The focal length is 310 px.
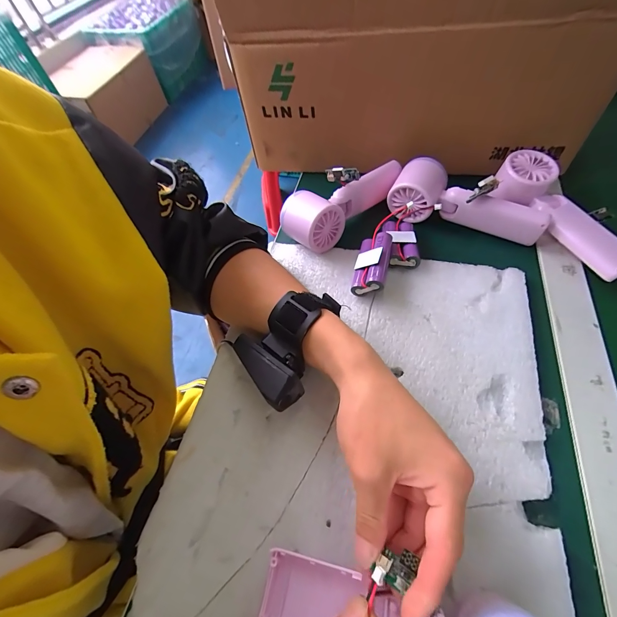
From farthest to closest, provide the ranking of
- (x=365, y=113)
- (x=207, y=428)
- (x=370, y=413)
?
(x=365, y=113) > (x=207, y=428) > (x=370, y=413)

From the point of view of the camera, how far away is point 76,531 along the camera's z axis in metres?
0.213

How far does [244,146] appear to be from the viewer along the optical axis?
1821mm

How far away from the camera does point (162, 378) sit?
0.940ft

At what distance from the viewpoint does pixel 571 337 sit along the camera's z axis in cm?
28.9

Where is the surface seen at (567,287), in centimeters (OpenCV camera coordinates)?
(26.7, -2.2, 32.2)

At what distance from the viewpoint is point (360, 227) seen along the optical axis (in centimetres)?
42.6

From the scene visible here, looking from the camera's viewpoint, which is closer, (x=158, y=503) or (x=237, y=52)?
(x=158, y=503)

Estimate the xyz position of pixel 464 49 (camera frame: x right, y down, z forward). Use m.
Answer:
(0.163, -0.271, 0.327)

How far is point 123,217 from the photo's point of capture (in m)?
0.217

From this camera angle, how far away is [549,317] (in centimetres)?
29.7

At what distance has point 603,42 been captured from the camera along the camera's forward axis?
0.314 meters

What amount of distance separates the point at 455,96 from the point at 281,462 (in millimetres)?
507

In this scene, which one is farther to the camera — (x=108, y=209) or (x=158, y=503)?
(x=158, y=503)

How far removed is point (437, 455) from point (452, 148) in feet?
1.885

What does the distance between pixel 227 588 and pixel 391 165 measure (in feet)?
1.407

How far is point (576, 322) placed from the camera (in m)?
0.296

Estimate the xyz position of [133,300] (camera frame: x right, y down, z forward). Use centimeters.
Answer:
(-12.8, -0.6, 22.8)

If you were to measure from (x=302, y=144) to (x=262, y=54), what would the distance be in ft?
0.347

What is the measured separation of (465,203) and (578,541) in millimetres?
303

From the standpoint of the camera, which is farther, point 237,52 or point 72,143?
point 237,52

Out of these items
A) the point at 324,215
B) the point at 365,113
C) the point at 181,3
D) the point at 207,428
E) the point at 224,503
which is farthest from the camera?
the point at 181,3

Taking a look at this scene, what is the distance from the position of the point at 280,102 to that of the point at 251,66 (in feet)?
0.154
